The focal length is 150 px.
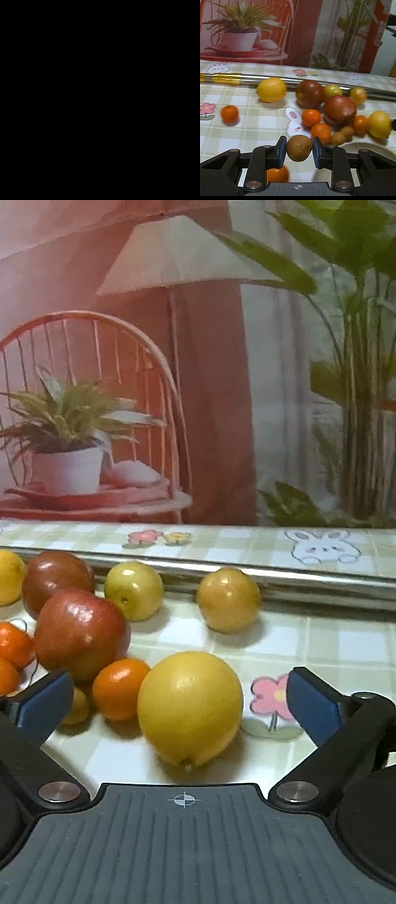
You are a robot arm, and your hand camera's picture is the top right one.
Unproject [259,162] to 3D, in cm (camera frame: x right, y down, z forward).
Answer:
(-2.2, 3.7, 8.0)

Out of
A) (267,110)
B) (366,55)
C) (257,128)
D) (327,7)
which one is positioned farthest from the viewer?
(366,55)

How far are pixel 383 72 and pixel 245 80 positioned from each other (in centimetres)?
107.2

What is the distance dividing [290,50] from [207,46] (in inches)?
14.93

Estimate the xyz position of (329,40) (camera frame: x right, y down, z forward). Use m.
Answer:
(0.147, -0.274, 0.676)

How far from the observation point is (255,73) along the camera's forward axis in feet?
1.414

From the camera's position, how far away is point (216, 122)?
25.9cm

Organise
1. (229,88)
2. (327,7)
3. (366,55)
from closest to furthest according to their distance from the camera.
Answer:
(229,88) < (327,7) < (366,55)

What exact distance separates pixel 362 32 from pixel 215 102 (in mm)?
714

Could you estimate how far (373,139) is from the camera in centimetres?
29.2

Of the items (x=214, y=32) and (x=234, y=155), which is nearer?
(x=234, y=155)

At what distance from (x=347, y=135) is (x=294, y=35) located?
512mm

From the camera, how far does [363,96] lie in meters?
0.363

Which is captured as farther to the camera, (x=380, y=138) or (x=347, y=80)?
(x=347, y=80)

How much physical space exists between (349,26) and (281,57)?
1.174 feet

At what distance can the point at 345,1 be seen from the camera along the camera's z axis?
1.849 ft

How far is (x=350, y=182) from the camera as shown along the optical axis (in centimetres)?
6.0

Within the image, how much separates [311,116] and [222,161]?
20.7 cm

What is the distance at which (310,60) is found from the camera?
28.63 inches

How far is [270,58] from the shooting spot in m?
0.674

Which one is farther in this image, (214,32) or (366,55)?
(366,55)

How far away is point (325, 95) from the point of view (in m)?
0.353

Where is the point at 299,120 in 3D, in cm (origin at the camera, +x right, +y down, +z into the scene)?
(0.3, 4.5, 30.5)
